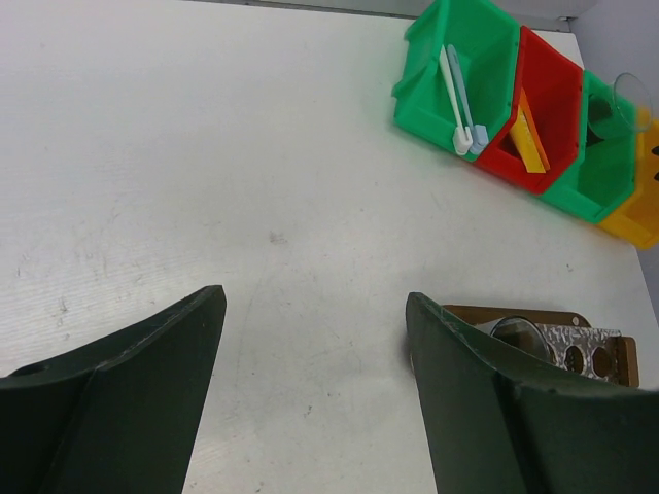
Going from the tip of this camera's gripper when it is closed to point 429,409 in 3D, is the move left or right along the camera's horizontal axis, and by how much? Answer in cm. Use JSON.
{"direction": "right", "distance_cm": 3.4}

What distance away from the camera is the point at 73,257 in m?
0.333

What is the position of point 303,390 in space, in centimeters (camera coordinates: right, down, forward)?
(-2.4, 13.8, 40.0)

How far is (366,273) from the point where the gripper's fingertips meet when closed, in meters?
0.304

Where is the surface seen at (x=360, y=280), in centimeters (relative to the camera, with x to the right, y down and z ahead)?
(3.7, 3.2, 44.5)

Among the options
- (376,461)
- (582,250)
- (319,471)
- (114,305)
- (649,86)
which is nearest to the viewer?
(114,305)

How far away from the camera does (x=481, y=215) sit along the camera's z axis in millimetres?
536

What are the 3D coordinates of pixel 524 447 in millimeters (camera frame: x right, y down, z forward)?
(30, 30, 60)

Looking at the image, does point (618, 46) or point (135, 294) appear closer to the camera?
point (135, 294)

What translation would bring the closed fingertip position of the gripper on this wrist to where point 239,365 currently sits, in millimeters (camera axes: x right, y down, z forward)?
(-77, 90, 228)

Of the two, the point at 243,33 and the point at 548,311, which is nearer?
the point at 243,33

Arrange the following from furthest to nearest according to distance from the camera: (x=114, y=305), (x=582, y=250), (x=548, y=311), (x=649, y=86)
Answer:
1. (x=649, y=86)
2. (x=582, y=250)
3. (x=548, y=311)
4. (x=114, y=305)

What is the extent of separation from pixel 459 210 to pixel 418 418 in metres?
0.259

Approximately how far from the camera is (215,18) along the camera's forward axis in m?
0.418

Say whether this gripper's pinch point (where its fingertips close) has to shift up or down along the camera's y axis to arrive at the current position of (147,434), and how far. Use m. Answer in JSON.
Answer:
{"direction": "down", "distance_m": 0.024}

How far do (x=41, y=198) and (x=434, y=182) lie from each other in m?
0.414

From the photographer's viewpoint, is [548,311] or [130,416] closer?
[130,416]

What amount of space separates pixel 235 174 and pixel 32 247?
0.598 ft

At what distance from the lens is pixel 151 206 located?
365 millimetres

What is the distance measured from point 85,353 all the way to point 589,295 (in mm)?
689

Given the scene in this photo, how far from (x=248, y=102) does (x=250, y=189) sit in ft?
0.308

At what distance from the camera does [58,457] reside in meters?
0.063

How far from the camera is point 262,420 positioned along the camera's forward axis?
37.9cm

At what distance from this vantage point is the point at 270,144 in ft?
1.390

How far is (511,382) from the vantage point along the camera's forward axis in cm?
6.9

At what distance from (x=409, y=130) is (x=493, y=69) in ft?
0.496

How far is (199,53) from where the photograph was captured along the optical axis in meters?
0.405
